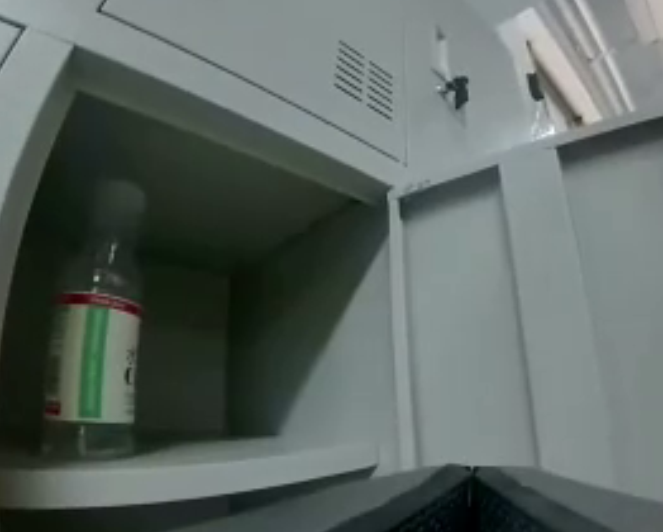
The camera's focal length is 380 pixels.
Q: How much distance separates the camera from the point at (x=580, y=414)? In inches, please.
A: 7.2 in
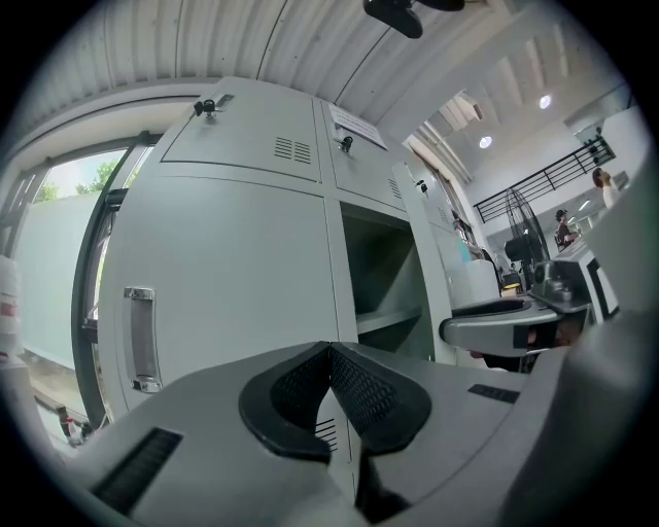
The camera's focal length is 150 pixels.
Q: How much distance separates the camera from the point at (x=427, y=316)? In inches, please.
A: 13.9 in
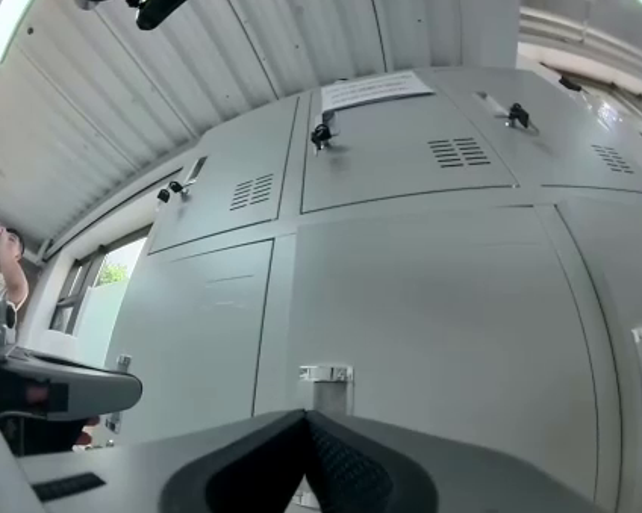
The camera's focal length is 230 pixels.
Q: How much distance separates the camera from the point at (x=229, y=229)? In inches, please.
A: 12.0 in
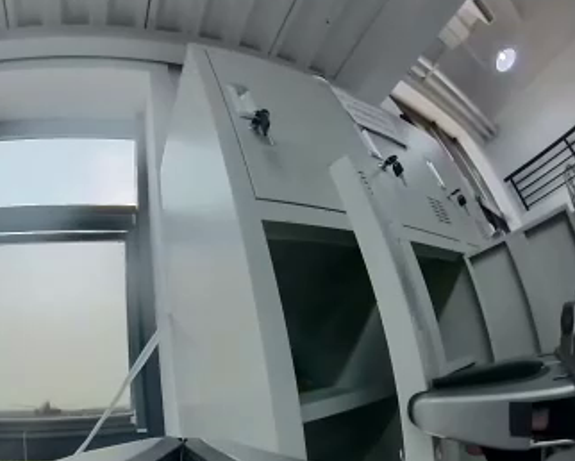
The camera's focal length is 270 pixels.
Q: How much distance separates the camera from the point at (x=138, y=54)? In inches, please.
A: 45.6 in
